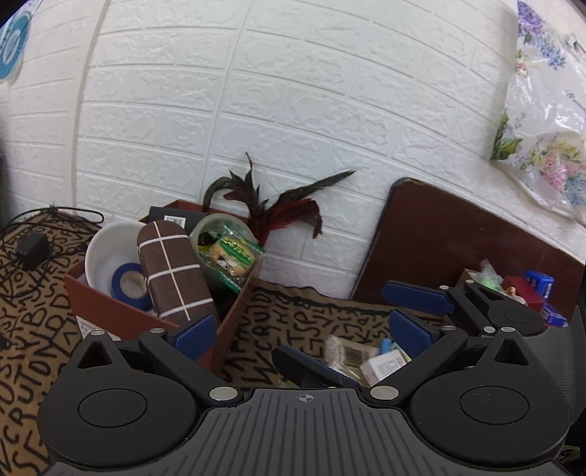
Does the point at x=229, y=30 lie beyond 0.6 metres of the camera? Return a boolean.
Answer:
false
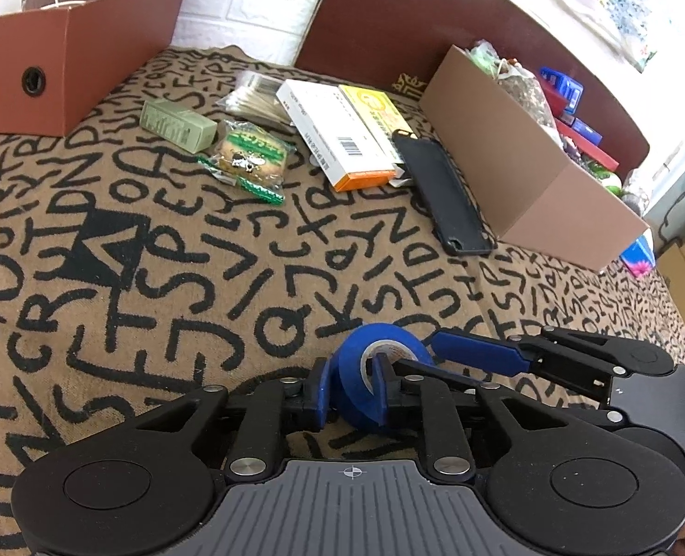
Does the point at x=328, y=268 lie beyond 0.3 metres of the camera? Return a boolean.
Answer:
false
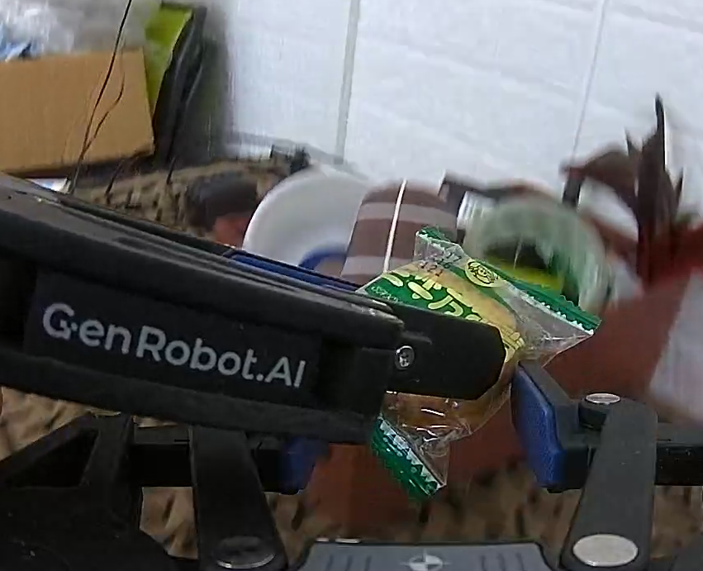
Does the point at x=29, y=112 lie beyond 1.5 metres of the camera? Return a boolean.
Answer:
false
